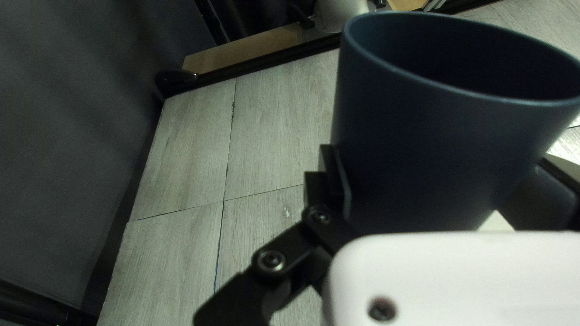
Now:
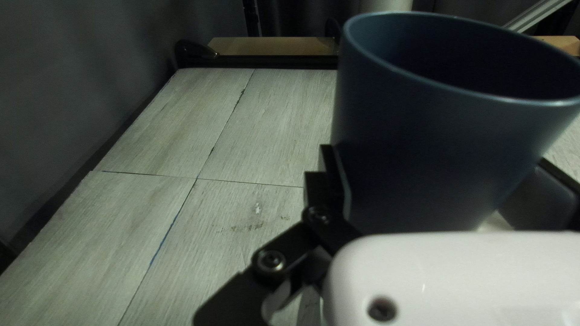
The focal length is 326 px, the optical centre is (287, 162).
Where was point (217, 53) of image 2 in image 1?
[196, 74]
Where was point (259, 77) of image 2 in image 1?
[243, 85]
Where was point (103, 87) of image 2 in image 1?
[107, 142]
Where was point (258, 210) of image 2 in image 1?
[288, 213]
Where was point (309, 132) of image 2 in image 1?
[307, 127]
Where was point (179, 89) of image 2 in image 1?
[174, 120]
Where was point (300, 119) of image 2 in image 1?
[295, 115]
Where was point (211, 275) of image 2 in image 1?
hidden
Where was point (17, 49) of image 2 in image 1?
[27, 139]
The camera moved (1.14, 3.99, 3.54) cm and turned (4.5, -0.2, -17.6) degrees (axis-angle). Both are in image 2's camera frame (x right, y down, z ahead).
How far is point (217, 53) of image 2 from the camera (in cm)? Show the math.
Same point in image 1: (196, 74)
Lens distortion: small
Corrected for the turn = (196, 74) rotated by (-4.5, 0.2, 17.6) degrees = (225, 78)
Parallax in y = 78 - 53 = 25 px
Pixels from centre = 78 - 162 = -84 px
Depth = (focal length · move down - pixels from centre · move ahead) / parallax = (326 · 3.99 - (-84) · 3.54) / 25 = (1300.74 - (-297.36)) / 25 = 1598.1 / 25 = 63.9 cm
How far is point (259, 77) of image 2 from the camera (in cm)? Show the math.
Same point in image 1: (243, 85)
Lens distortion: small
Corrected for the turn = (243, 85) rotated by (-4.5, 0.2, 17.6) degrees = (266, 102)
Parallax in y = 102 - 77 = 25 px
Pixels from centre = 102 - 162 = -60 px
Depth = (focal length · move down - pixels from centre · move ahead) / parallax = (326 · 3.99 - (-60) · 3.54) / 25 = (1300.74 - (-212.4)) / 25 = 1513.14 / 25 = 60.5 cm
